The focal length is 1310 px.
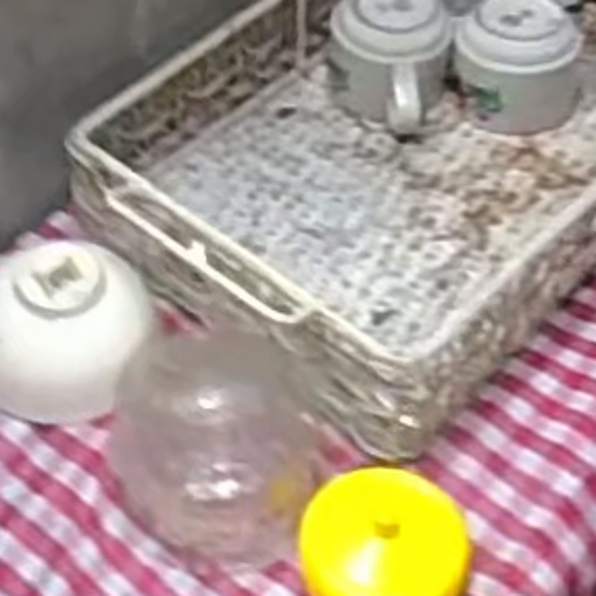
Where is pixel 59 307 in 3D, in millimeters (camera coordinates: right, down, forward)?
(-126, 5, 688)

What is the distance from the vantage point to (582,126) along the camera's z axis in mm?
865

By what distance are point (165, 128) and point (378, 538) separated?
12.34 inches

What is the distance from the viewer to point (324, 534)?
2.121 ft

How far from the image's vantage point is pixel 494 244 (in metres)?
0.790

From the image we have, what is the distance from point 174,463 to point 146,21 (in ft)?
0.924

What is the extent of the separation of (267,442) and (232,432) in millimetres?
20

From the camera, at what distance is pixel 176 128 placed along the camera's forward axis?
826 millimetres

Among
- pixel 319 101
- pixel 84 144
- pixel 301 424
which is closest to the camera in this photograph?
pixel 301 424

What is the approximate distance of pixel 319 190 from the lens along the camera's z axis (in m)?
0.820

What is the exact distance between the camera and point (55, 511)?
674 millimetres

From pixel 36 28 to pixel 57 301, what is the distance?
0.492 ft

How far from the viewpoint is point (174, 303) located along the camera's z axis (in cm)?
75.5

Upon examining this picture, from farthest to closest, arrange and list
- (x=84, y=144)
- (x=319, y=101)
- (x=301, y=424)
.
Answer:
(x=319, y=101)
(x=84, y=144)
(x=301, y=424)

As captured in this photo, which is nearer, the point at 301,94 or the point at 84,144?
the point at 84,144

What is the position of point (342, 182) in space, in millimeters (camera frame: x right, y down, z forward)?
(28, -73, 827)

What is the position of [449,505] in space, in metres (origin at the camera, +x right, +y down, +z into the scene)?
(0.075, 0.103, 0.667)

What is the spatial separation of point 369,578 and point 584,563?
0.116 meters

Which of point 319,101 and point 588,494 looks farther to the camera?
point 319,101

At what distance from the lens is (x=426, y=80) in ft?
2.733

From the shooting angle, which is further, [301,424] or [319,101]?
[319,101]

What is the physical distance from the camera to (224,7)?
852 millimetres

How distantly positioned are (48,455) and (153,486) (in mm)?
78
